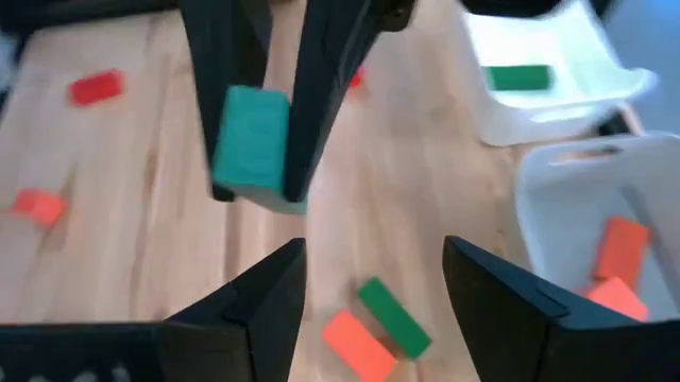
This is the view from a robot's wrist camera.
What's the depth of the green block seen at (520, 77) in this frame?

It's about 393 millimetres away.

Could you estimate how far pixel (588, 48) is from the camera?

About 387 millimetres.

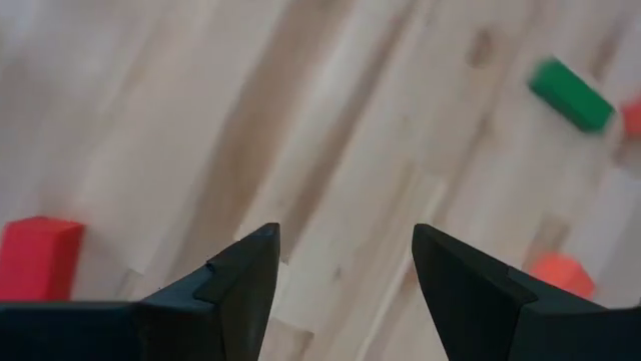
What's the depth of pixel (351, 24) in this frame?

It's about 239 millimetres away.

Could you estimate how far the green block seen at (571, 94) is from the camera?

About 261 millimetres.

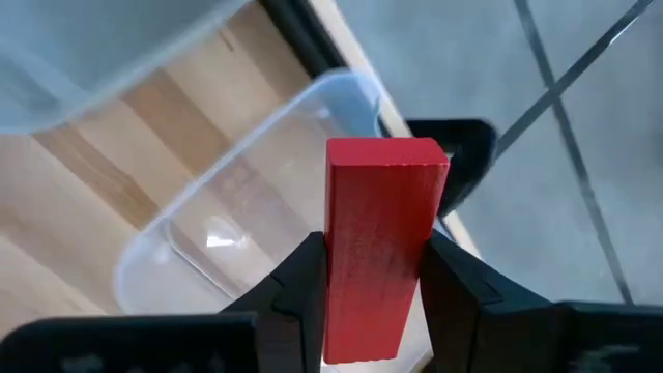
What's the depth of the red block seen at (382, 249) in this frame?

It's about 93 millimetres away.

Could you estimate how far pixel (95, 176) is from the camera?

About 183 millimetres.

